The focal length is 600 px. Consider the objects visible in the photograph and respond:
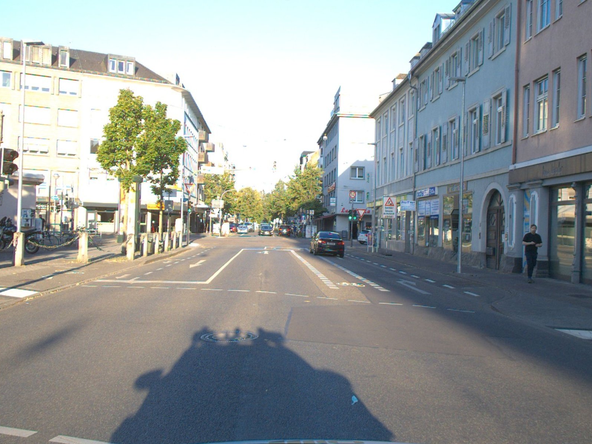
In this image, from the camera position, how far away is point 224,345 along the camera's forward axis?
24.3 ft

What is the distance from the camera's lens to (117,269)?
819 inches

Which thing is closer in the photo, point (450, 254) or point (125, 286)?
point (125, 286)

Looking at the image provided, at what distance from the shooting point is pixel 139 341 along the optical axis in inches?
301

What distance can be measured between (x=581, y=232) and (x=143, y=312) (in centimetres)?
1427

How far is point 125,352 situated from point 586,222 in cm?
1838

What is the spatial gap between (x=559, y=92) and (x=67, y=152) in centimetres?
5488

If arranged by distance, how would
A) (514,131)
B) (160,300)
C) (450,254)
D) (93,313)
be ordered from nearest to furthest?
(93,313)
(160,300)
(514,131)
(450,254)

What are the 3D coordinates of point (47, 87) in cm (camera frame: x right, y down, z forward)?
(-2620, -1356, 6252)

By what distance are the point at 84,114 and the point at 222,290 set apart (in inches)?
2204

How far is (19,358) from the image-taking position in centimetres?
675

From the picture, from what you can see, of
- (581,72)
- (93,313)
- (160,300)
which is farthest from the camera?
(581,72)

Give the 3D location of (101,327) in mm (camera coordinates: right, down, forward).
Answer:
(-2875, 1491, 8810)

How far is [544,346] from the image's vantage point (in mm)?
8378

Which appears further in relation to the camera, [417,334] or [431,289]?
[431,289]

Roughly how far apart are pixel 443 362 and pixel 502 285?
37.9 ft

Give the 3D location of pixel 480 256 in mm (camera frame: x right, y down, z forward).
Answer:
(8105, 1465, 26507)

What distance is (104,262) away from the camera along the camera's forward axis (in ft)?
75.2

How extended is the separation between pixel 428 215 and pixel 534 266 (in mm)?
16605

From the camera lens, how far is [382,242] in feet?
159

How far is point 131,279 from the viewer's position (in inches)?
666

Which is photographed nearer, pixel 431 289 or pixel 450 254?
pixel 431 289

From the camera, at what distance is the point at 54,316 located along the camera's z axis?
9925 millimetres
